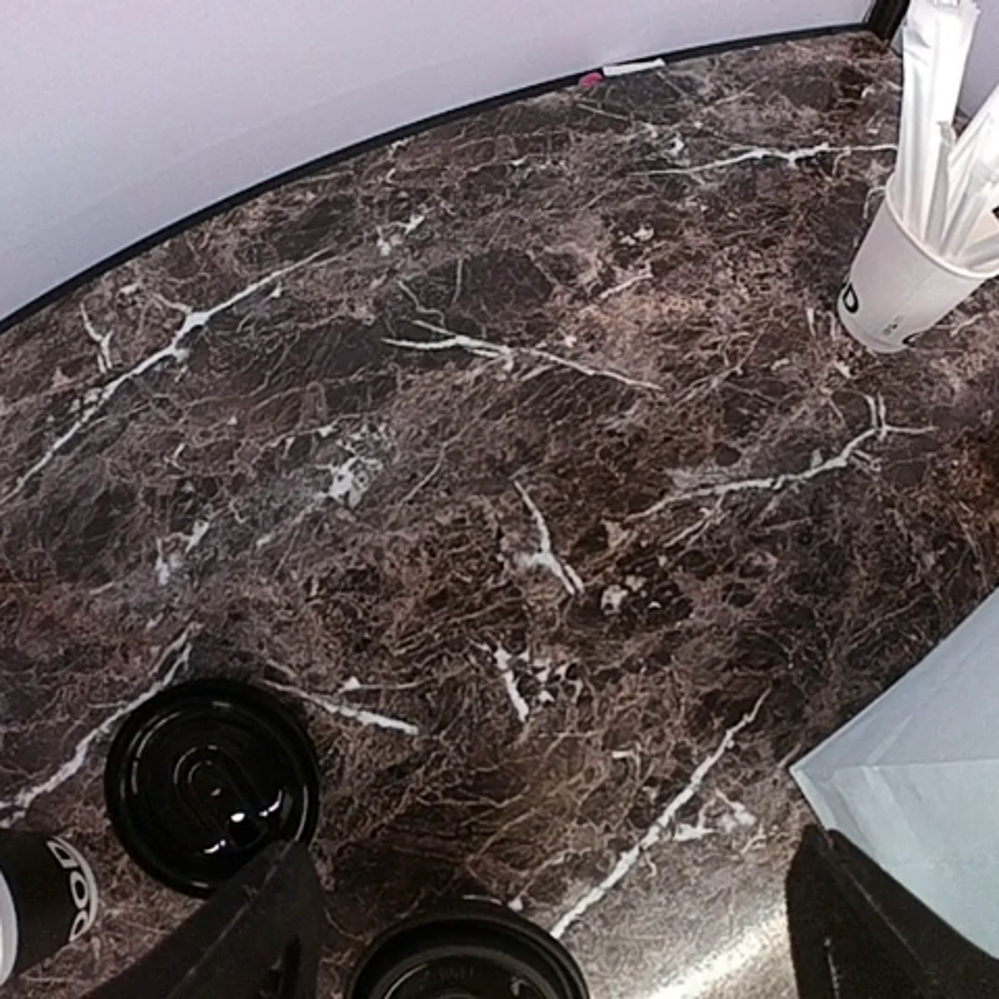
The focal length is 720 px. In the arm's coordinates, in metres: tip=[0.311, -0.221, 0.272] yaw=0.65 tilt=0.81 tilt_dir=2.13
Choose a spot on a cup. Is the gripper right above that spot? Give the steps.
Cup: pixel (902, 290)
Going straight down, the gripper lands at: (506, 812)
Error right in the picture: about 0.237 m
Error up in the picture: about 0.278 m
Picture right, in the arm's axes = (cos(yaw), sin(yaw)) = (cos(0.65), sin(0.65)) = (0.796, 0.605)
Picture up, in the arm's axes = (-sin(yaw), cos(yaw)) = (-0.605, 0.796)
Move = error right * picture right + error up * picture up = 0.237 * (0.796, 0.605) + 0.278 * (-0.605, 0.796) = (0.020, 0.365) m
Target = tip + move = (0.311, -0.221) + (0.020, 0.365) = (0.331, 0.144) m
Length of the move = sqrt(0.020^2 + 0.365^2) = 0.366 m
Lined up (within 0.02 m)? 0.366 >= 0.02, so no
